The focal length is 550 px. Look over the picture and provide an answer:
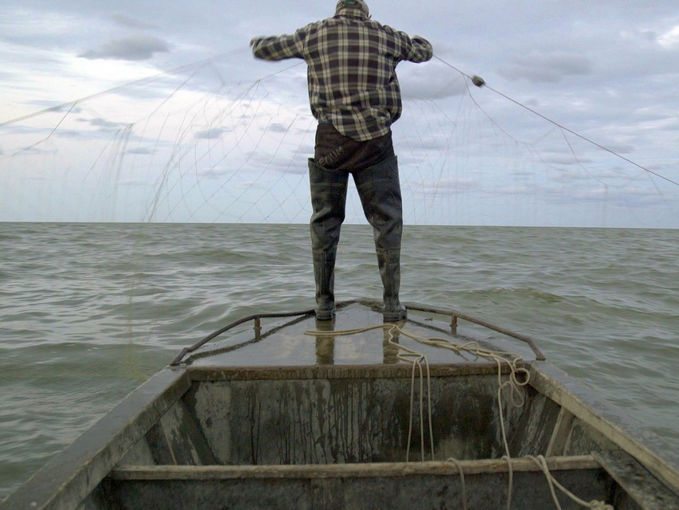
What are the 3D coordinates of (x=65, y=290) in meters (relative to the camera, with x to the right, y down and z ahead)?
(-5.68, 0.74, 11.57)

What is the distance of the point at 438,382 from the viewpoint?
2918mm

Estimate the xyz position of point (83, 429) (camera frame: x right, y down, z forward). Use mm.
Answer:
(-2235, 1526, 4861)

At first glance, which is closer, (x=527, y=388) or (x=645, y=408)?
(x=527, y=388)

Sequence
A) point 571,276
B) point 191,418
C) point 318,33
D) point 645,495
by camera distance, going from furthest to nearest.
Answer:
point 571,276 > point 318,33 > point 191,418 > point 645,495

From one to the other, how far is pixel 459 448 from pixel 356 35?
251cm

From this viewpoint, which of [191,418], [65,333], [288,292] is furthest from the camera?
[288,292]

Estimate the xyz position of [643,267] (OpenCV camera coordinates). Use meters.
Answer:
(9.59, 0.39, 16.89)

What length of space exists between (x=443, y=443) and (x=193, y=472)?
1.55 m

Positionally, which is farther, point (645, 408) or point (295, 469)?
point (645, 408)

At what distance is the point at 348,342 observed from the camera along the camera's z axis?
3.49 m

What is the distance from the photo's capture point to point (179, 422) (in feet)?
8.71

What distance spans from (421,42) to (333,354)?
216 cm

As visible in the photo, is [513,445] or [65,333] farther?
[65,333]

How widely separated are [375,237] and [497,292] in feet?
26.8

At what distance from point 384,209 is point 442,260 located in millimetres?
14590

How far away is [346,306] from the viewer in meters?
4.73

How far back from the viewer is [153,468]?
1.91 m

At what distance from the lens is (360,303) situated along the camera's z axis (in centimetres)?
483

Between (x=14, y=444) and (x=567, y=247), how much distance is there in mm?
25926

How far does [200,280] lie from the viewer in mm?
12801

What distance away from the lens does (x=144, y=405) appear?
236 cm

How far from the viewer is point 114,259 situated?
19.4 metres
